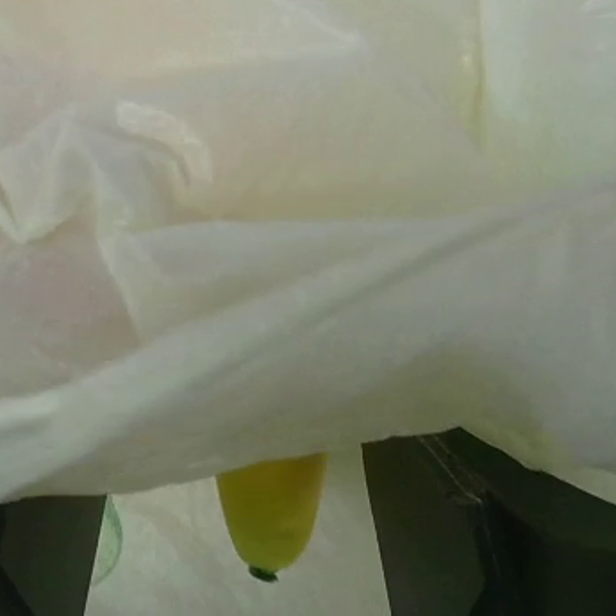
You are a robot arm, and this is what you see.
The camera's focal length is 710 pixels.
the yellow fruit at pixel 274,516 span across: 0.9 inches.
the yellow fruit at pixel 274,516 depth value: 6.4 inches.
